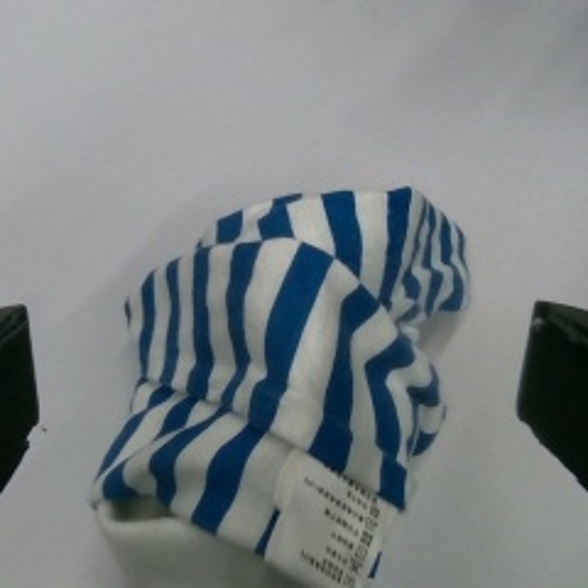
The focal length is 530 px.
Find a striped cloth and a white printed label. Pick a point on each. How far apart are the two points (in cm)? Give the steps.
Striped cloth: pixel (275, 319), depth ≈ 12.4 cm
White printed label: pixel (334, 520), depth ≈ 11.0 cm
Offset in the image plane ≈ 4.2 cm
Depth offset = 12.4 - 11.0 = 1.4 cm
Straight-line distance = √(offset in the image plane² + depth offset²) = √(4.2² + 1.4²) = 4.4 cm
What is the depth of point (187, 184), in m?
0.248
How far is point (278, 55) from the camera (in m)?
0.284
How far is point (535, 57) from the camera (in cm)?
28.3
